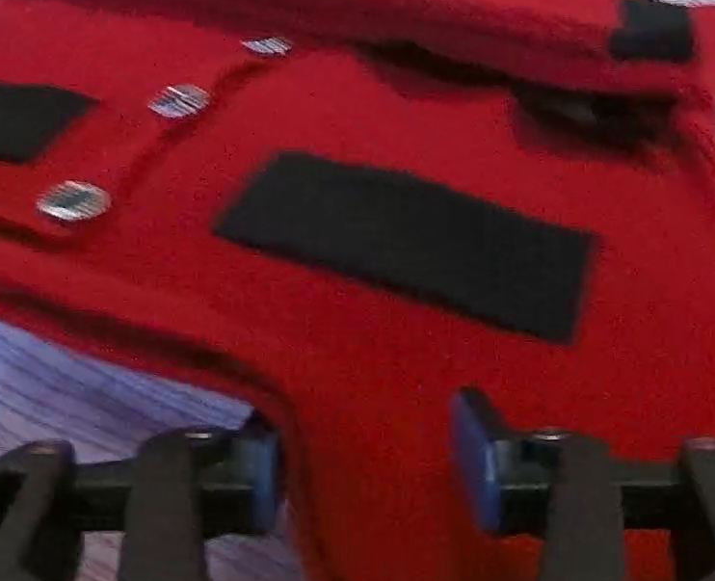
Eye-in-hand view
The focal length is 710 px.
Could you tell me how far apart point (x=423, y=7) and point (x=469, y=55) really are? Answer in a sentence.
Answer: The real-world distance between point (x=423, y=7) and point (x=469, y=55) is approximately 3.1 centimetres.
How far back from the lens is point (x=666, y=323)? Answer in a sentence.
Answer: The camera sees point (x=666, y=323) at a depth of 19.8 centimetres.
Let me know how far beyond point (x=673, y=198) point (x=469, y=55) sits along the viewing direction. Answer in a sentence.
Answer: The depth of point (x=469, y=55) exceeds that of point (x=673, y=198) by 7.1 centimetres.
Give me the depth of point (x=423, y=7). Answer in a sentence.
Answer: The range from the camera to point (x=423, y=7) is 31.1 centimetres.
